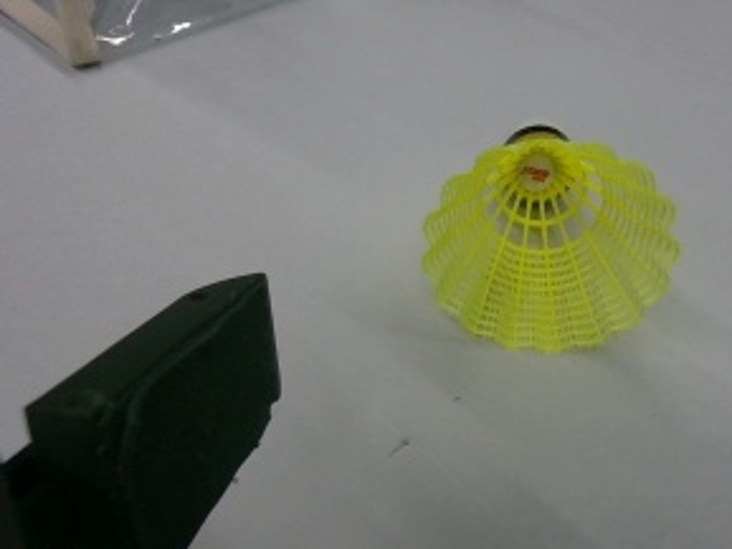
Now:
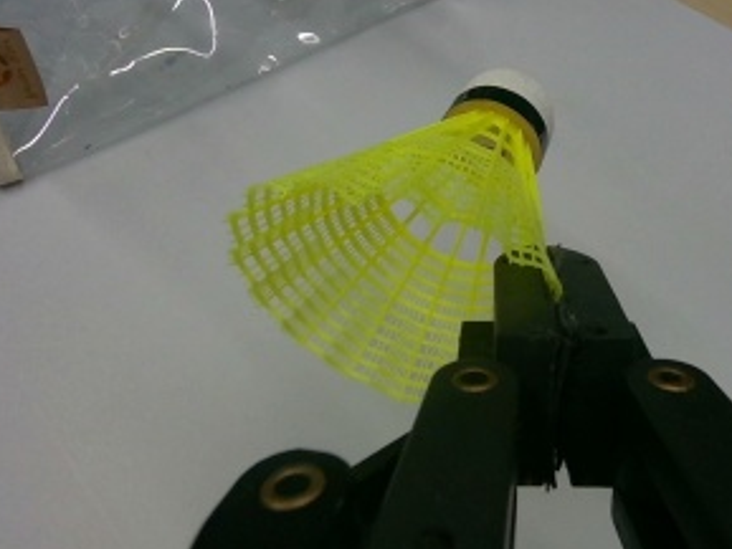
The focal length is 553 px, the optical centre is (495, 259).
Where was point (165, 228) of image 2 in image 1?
[245, 96]
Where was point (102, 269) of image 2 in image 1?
[191, 124]
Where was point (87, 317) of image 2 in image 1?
[184, 159]
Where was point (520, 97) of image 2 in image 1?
moved
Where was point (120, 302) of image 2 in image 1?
[213, 147]
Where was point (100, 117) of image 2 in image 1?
[164, 19]
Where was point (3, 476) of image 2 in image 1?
[130, 274]
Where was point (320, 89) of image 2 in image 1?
[368, 0]
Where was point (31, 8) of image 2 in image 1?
out of view
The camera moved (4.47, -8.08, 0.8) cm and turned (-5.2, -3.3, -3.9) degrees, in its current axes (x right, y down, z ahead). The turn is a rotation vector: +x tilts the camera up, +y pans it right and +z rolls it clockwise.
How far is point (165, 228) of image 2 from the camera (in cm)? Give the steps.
In image 1: (245, 96)
Lens distortion: small
Without the rotation = (245, 96) rotated by (5.2, 3.3, 3.9) degrees = (288, 29)
Parallax in y = 29 - 228 = -199 px
Pixels from centre = 29 - 259 = -230 px
Depth = (focal length * move down - pixels from centre * move ahead) / parallax = (553 * (-8.08) - (-230) * 0.8) / (-199) = (-4468.24 - (-184)) / (-199) = -4284.24 / (-199) = 21.5 cm
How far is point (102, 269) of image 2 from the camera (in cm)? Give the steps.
In image 1: (191, 124)
Lens distortion: small
Without the rotation = (191, 124) rotated by (5.2, 3.3, 3.9) degrees = (235, 55)
Parallax in y = 55 - 269 = -214 px
Pixels from centre = 55 - 259 = -204 px
Depth = (focal length * move down - pixels from centre * move ahead) / parallax = (553 * (-8.08) - (-204) * 0.8) / (-214) = (-4468.24 - (-163.2)) / (-214) = -4305.04 / (-214) = 20.1 cm
